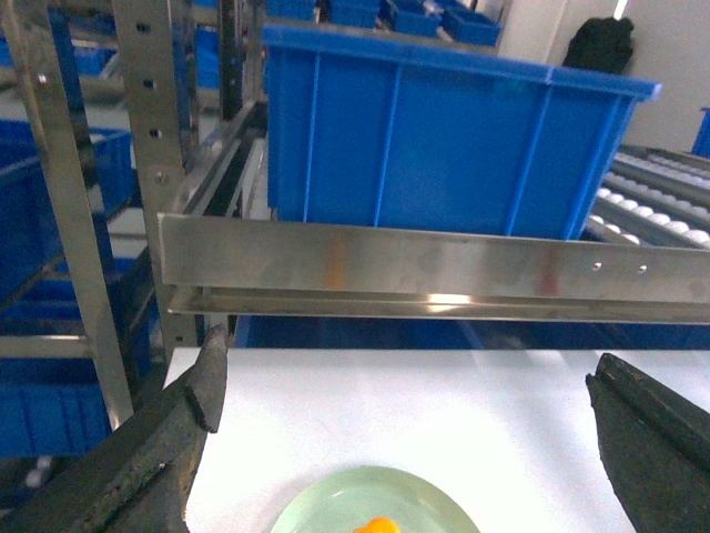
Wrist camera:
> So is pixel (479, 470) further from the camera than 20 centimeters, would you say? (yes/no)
Yes.
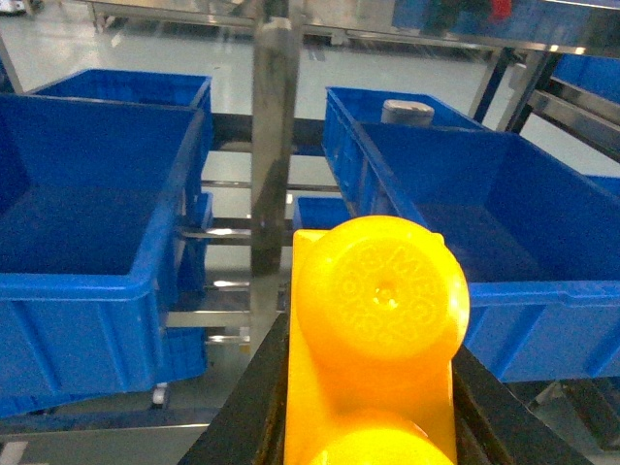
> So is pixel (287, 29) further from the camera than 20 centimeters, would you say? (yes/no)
Yes.
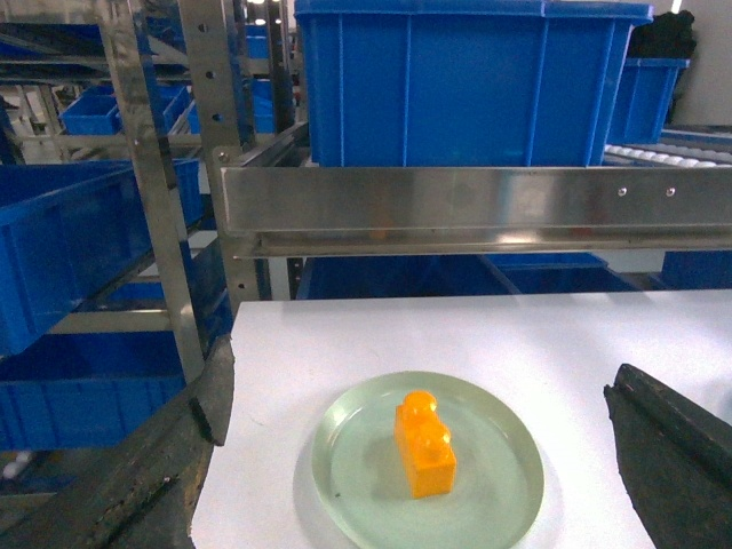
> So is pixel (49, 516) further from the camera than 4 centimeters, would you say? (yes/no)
Yes.
